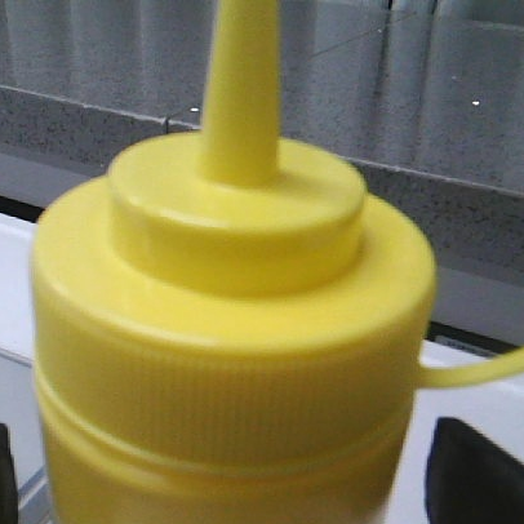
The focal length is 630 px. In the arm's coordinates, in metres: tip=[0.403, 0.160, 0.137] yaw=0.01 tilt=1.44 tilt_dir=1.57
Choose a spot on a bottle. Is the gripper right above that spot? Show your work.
Bottle: pixel (234, 300)
Spot straight below the gripper: (237, 469)
Offset right in the picture ≈ -0.002 m
Offset up in the picture ≈ -0.019 m, after correcting for the viewing angle (in raw pixels, the point is above the landing spot)
Picture right, in the arm's axes = (cos(yaw), sin(yaw)) = (cos(0.01), sin(0.01)) = (1.000, 0.010)
Picture up, in the arm's axes = (-sin(yaw), cos(yaw)) = (-0.010, 1.000)
Move = offset right · picture right + offset up · picture up = -0.002 · (1.000, 0.010) + (-0.019) · (-0.010, 1.000) = (-0.002, -0.019) m
Goal = tip + move = (0.403, 0.160) + (-0.002, -0.019) = (0.401, 0.141) m
Distance to move = √((-0.002)² + (-0.019)²) = 0.019 m
Lined up (within 0.02 m)? 0.019 < 0.02, so yes
